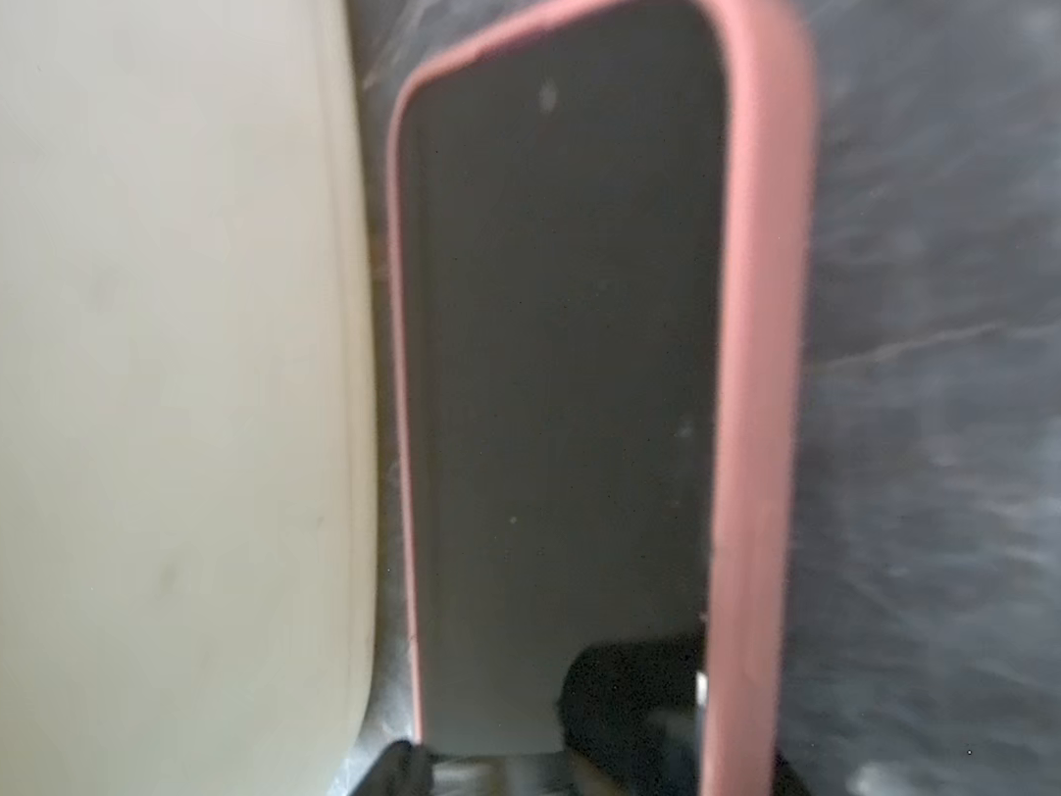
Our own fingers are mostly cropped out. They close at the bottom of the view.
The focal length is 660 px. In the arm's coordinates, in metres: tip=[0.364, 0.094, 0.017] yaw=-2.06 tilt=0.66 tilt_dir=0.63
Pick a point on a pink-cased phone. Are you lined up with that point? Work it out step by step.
Pink-cased phone: pixel (563, 371)
Spot straight below the gripper: (589, 770)
Error right in the image ~ -0.006 m
Error up in the image ~ 0.054 m
Image right, in the arm's axes = (cos(yaw), sin(yaw)) = (cos(-2.06), sin(-2.06)) = (-0.470, -0.883)
Image up, in the arm's axes = (-sin(yaw), cos(yaw)) = (0.883, -0.470)
Move = error right * image right + error up * image up = -0.006 * (-0.470, -0.883) + 0.054 * (0.883, -0.470) = (0.051, -0.020) m
New position = tip + move = (0.364, 0.094) + (0.051, -0.020) = (0.415, 0.074) m
Length of the move = sqrt(0.051**2 + (-0.020)**2) = 0.055 m
Lined up (within 0.02 m)? 0.055 >= 0.02, so no
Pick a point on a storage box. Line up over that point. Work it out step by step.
Storage box: pixel (84, 317)
Spot straight below the gripper: (589, 770)
Error right in the image ~ -0.046 m
Error up in the image ~ 0.061 m
Image right, in the arm's axes = (cos(yaw), sin(yaw)) = (cos(-2.06), sin(-2.06)) = (-0.470, -0.883)
Image up, in the arm's axes = (-sin(yaw), cos(yaw)) = (0.883, -0.470)
Move = error right * image right + error up * image up = -0.046 * (-0.470, -0.883) + 0.061 * (0.883, -0.470) = (0.075, 0.012) m
New position = tip + move = (0.364, 0.094) + (0.075, 0.012) = (0.439, 0.106) m
Length of the move = sqrt(0.075**2 + 0.012**2) = 0.076 m
Lined up to begin with (within 0.02 m)? 0.076 >= 0.02, so no
